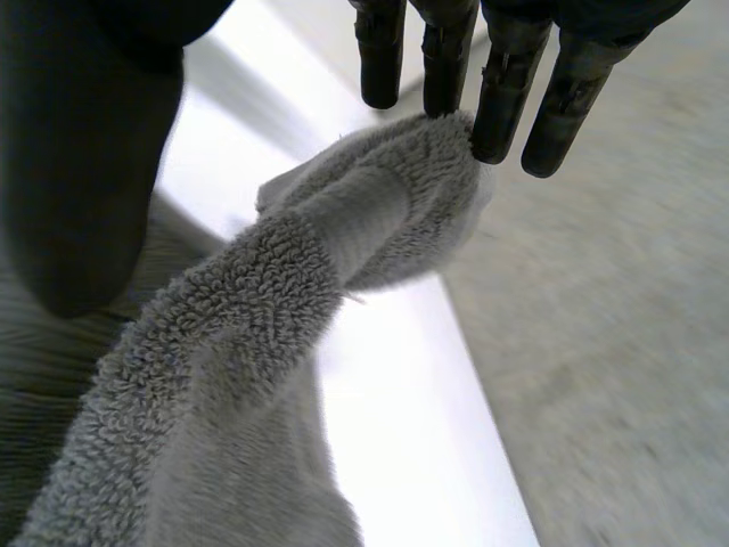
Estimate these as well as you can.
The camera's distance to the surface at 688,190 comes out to 57.8 centimetres.
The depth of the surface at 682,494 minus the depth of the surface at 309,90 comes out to -13.0 centimetres.
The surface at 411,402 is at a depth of 45.3 centimetres.
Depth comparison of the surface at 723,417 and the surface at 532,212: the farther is the surface at 532,212.
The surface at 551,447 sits 58.9 centimetres from the camera.
